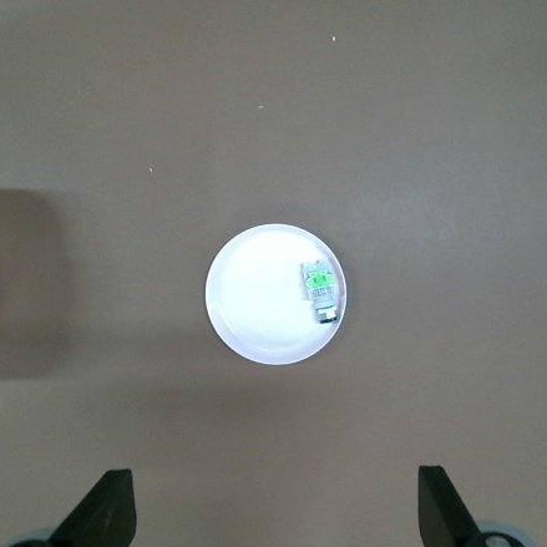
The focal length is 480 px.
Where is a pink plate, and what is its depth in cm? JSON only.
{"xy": [261, 312], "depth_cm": 64.4}
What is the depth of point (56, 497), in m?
0.674
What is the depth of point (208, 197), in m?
0.640
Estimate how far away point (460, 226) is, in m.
0.641
